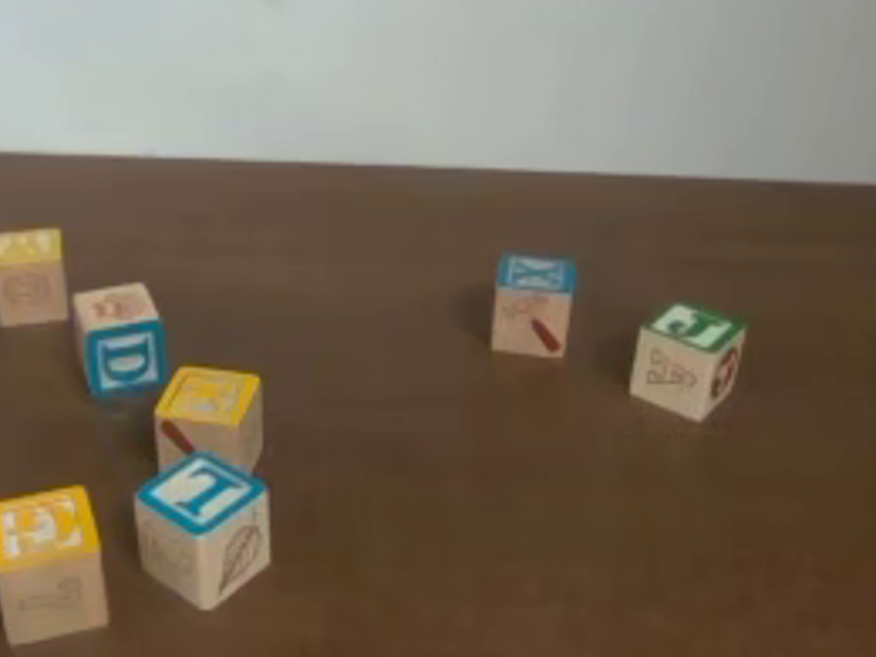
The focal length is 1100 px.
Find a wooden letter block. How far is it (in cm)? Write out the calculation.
Pixel: (42, 527)
Edge pixels: (34, 497), (62, 636)
Size in pixels = √((62 - 34)² + (636 - 497)²) = 142 px
True size ≈ 4.2 cm
Depth = focal length · true size / size in pixels = 1100 · 4.2 / 142 = 32.5 cm
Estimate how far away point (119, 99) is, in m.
0.644
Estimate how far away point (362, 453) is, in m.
0.407
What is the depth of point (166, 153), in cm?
65.9
